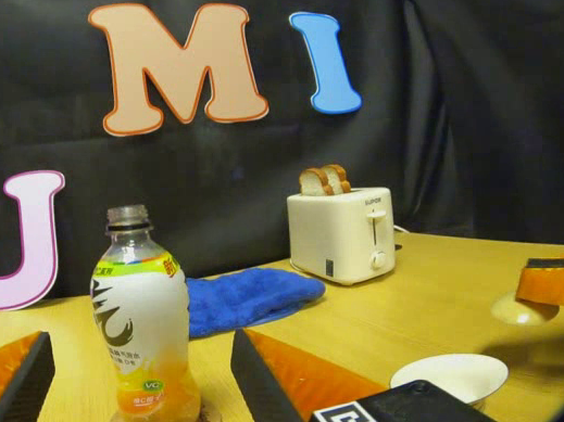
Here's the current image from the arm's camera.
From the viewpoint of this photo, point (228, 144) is 25.5 inches away.
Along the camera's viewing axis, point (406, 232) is 32.9 inches out.
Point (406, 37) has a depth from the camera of 34.9 inches.
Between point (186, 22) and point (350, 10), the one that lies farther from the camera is point (350, 10).
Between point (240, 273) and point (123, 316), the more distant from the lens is point (240, 273).
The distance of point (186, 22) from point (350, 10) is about 20.2 inches.
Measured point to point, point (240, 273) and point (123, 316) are 14.9 inches apart.
